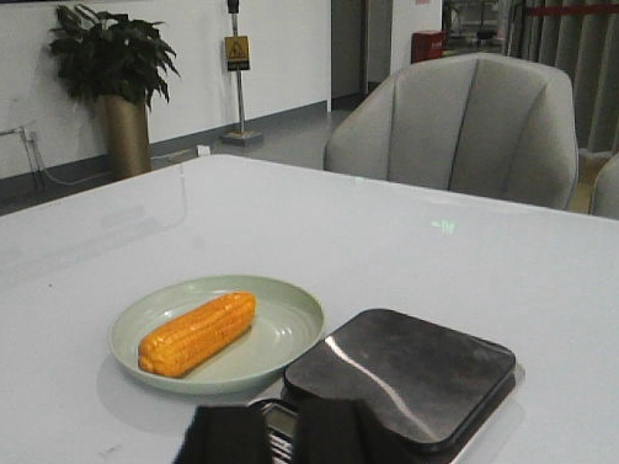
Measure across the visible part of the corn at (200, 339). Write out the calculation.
Actual size ~ 4.3 cm
Opposite edges: (186, 313), (210, 356)
Size in the image = sqrt((210 - 186)**2 + (356 - 313)**2) = 49 px
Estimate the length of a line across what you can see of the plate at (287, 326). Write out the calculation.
Actual size ~ 19.1 cm
Opposite edges: (110, 334), (320, 334)
Size in the image = 320 - 110 = 210 px
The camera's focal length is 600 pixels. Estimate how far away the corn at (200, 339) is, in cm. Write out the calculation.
Depth = focal length * actual size / size in the image = 600 * 4.3 / 49 = 52.7 cm
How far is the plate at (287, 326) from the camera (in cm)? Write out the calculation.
Depth = focal length * actual size / size in the image = 600 * 19.1 / 210 = 54.6 cm
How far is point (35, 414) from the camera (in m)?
0.494
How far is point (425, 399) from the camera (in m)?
0.423
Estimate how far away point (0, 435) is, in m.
0.474
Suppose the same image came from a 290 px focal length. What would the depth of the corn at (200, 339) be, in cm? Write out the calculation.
Depth = focal length * actual size / size in the image = 290 * 4.3 / 49 = 25.4 cm
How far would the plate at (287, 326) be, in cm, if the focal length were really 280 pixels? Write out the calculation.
Depth = focal length * actual size / size in the image = 280 * 19.1 / 210 = 25.5 cm
